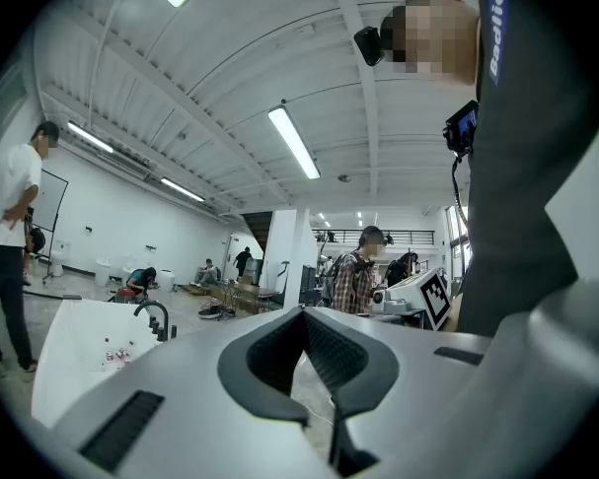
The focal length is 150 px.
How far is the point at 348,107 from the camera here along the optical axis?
132.6cm

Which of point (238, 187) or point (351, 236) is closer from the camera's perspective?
point (238, 187)

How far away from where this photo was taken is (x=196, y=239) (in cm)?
469.9

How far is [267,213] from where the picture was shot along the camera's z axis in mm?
4456

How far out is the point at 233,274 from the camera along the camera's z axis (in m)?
5.624

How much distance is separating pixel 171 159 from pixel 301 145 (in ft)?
9.769

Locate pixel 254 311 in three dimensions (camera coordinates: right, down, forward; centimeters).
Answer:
(-109.9, 176.3, 334.7)

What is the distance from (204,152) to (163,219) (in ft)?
9.500

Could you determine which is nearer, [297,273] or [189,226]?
[297,273]

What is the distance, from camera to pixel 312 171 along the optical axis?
2.093 metres

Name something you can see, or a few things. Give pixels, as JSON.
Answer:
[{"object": "tub", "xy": [74, 349]}]

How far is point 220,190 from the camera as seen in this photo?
369.0 centimetres

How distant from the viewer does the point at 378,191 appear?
111.83 inches

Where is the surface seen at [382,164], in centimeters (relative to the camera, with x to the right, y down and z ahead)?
(137.5, -125.2, 212.1)

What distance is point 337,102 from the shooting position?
1.280 m

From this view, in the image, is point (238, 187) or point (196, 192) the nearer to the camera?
point (238, 187)

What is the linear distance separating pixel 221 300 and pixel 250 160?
3.686 meters

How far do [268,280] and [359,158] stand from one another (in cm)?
341.8
